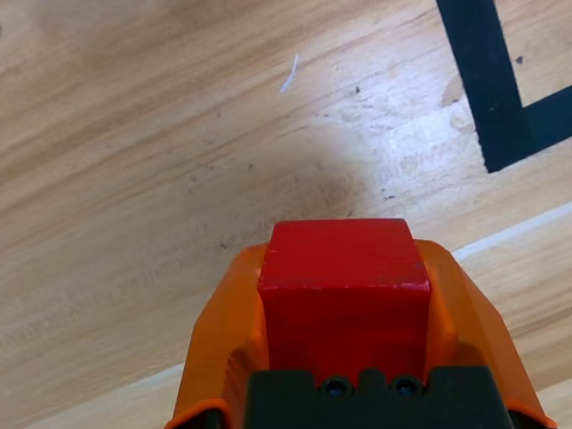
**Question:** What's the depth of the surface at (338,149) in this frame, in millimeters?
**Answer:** ~189 millimeters.

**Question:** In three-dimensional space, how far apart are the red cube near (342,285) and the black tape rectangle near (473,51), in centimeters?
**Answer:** ~11.9 centimeters.

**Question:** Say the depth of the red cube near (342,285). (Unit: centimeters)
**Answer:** ~10.9 centimeters.

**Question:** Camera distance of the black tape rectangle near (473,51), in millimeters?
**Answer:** ~177 millimeters.

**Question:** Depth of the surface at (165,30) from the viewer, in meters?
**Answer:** ~0.176 meters.

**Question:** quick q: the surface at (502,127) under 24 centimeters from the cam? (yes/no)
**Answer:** Yes.

